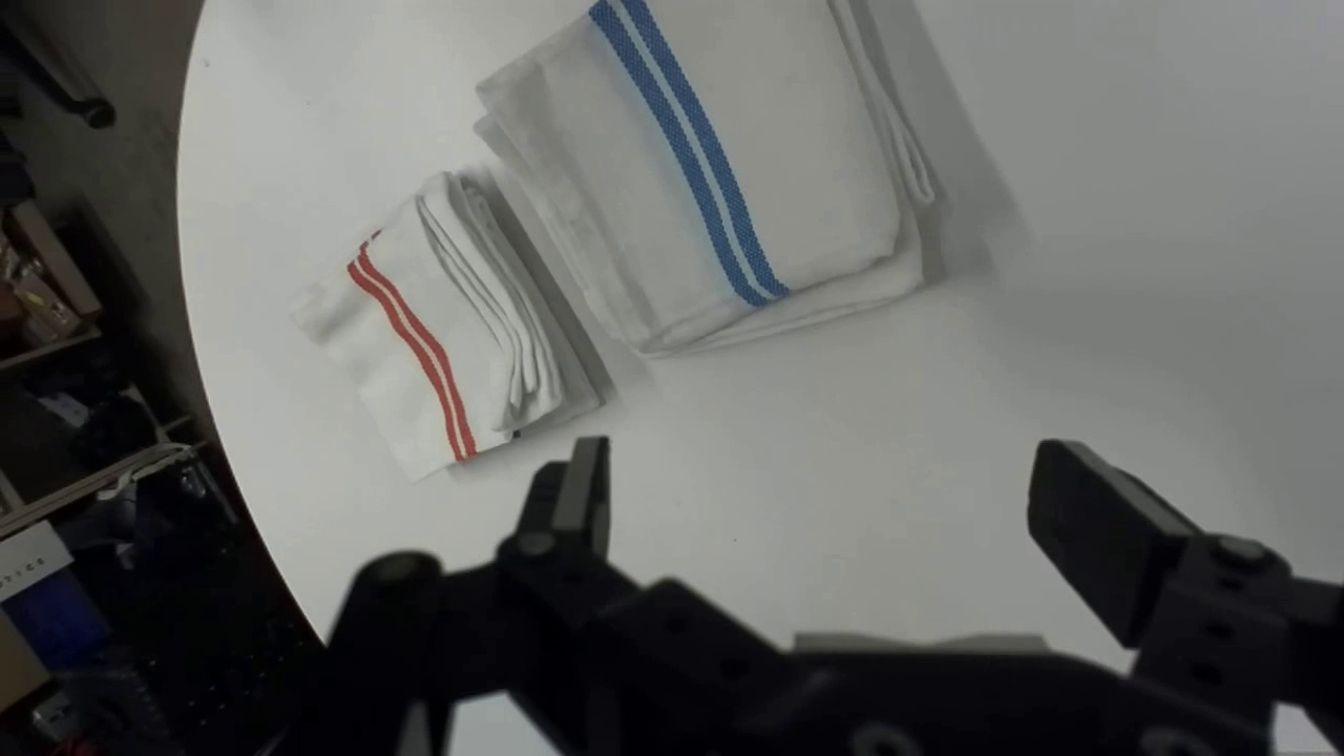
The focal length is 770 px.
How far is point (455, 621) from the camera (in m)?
0.105
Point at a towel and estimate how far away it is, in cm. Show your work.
Location: (693, 127)
Endpoints: (555, 240), (881, 86)
Span in the image = √((881 - 555)² + (240 - 86)²) = 361 px
Physical span ≈ 16.6 cm
Distance from the camera = focal length × physical span / span in the image = 770 × 16.6 / 361 = 35.4 cm
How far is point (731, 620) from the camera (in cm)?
9.3
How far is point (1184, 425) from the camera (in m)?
0.325
